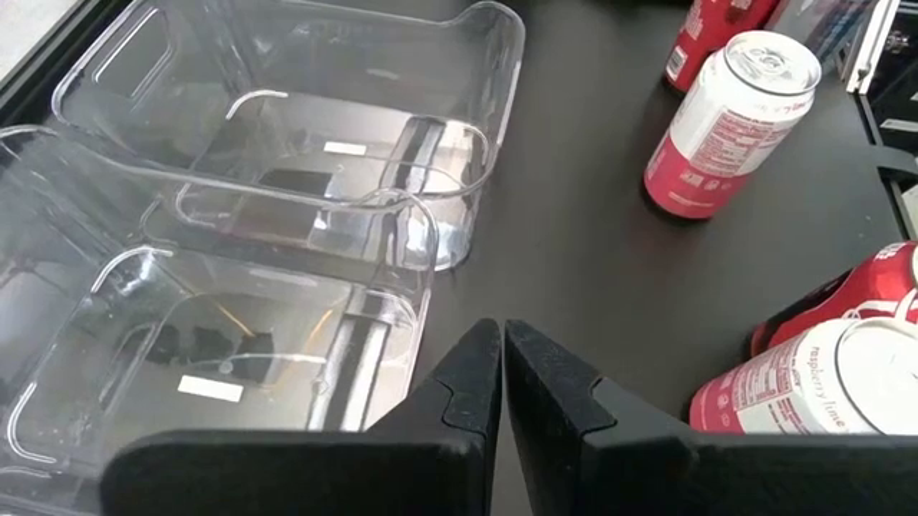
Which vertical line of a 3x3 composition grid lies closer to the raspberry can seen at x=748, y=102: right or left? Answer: Right.
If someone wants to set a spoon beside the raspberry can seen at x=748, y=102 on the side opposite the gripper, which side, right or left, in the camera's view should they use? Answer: Right.
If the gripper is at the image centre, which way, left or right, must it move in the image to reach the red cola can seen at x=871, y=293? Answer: Right.
